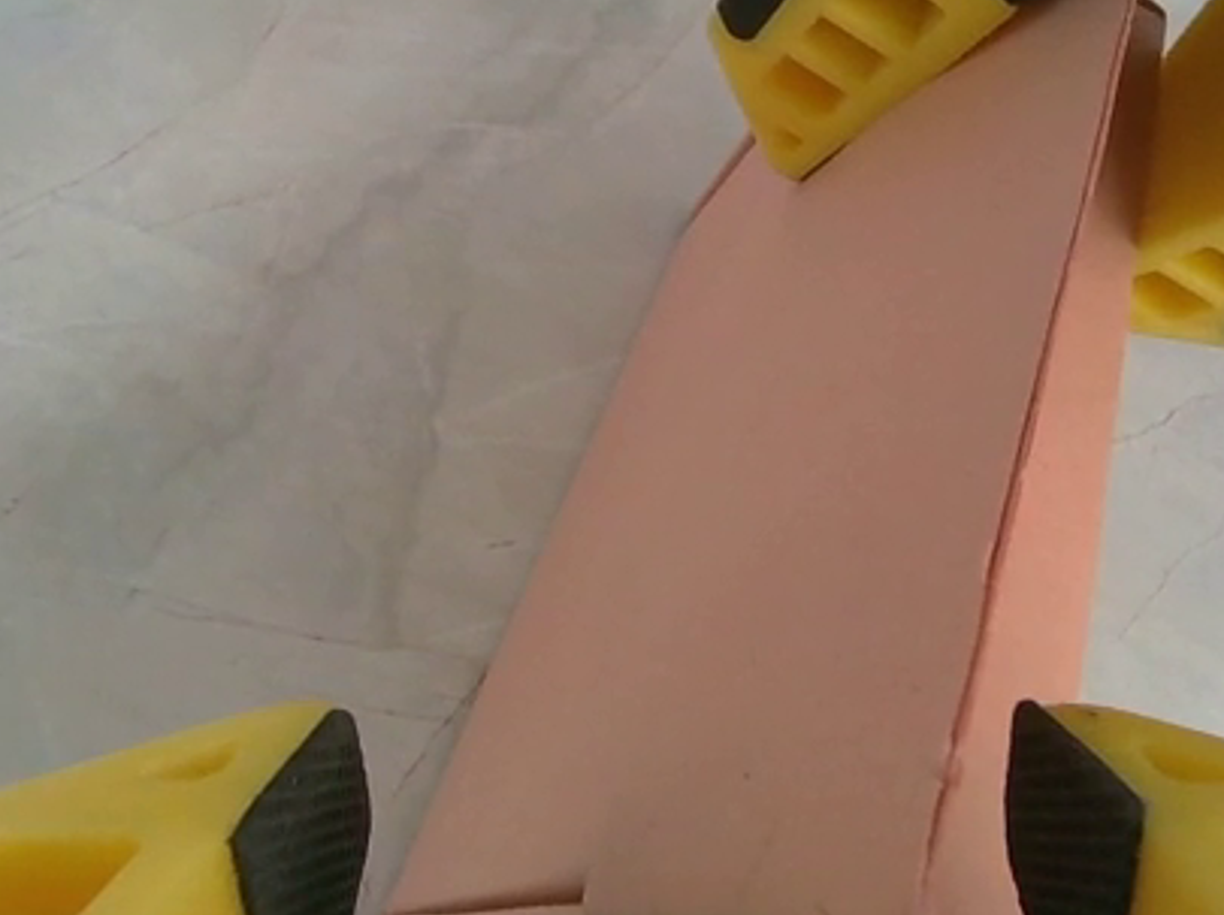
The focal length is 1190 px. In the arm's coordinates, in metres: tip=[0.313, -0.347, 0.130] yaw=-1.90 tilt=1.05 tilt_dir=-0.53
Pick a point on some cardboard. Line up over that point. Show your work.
Cardboard: at (717, 804)
Going straight down, the gripper lands at: (659, 784)
Offset right in the image ≈ 0.004 m
Offset up in the image ≈ -0.002 m
Image right, in the arm's axes = (cos(yaw), sin(yaw)) = (cos(-1.90), sin(-1.90)) = (-0.323, -0.946)
Image up, in the arm's axes = (-sin(yaw), cos(yaw)) = (0.946, -0.323)
Move = offset right × image right + offset up × image up = 0.004 × (-0.323, -0.946) + (-0.002) × (0.946, -0.323) = (-0.003, -0.003) m
New position = tip + move = (0.313, -0.347) + (-0.003, -0.003) = (0.310, -0.350) m
Distance to move = √((-0.003)² + (-0.003)²) = 0.004 m
Lined up already (within 0.02 m)? 0.004 < 0.02, so yes
